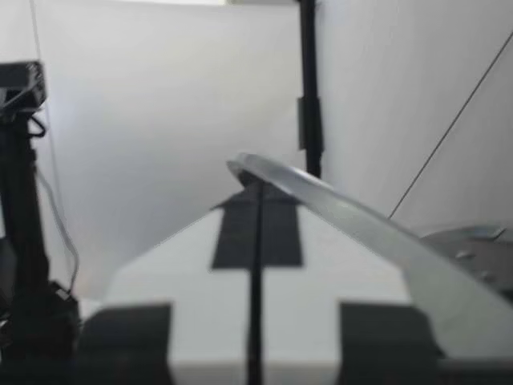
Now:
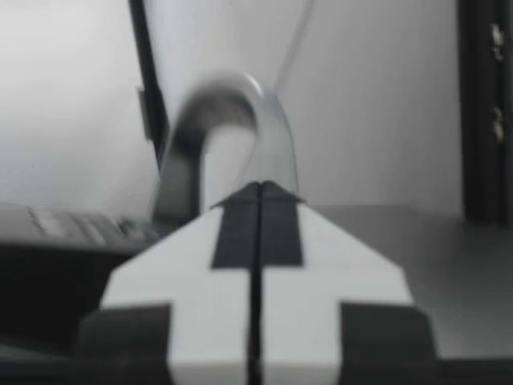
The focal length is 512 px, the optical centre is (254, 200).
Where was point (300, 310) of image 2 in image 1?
moved
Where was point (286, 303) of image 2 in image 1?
moved
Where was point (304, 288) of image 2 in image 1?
moved
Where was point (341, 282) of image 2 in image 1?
on the gripper
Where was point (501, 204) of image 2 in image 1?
out of view
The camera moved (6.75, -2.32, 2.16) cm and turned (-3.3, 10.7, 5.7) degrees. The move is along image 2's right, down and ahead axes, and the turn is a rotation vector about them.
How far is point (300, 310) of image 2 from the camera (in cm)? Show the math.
Match in image 1: it moved, so can't triangulate
Depth by eye ~ 6.5 cm
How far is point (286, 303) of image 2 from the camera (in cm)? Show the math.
Match in image 1: it moved, so can't triangulate
Depth by eye ~ 6.7 cm
